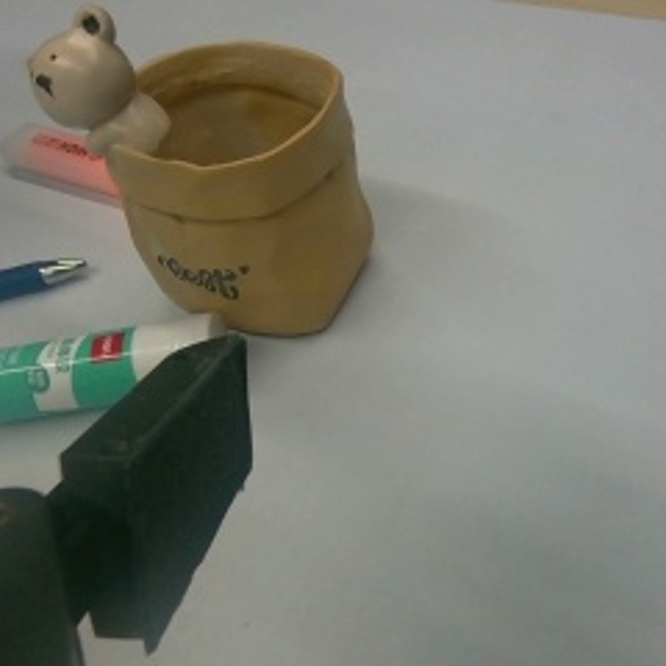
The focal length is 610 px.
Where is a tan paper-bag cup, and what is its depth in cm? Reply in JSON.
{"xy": [240, 201], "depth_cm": 16.8}
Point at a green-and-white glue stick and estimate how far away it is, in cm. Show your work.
Position in the image: (23, 381)
Opposite edges: (65, 340), (76, 408)
Size in the image = √((76 − 65)² + (408 − 340)²) = 69 px
Physical size ≈ 2.2 cm
Depth = focal length × physical size ÷ size in the image = 610 × 2.2 ÷ 69 = 19.4 cm
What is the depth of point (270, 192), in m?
0.169
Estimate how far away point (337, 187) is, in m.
0.188
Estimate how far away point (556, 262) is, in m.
0.231
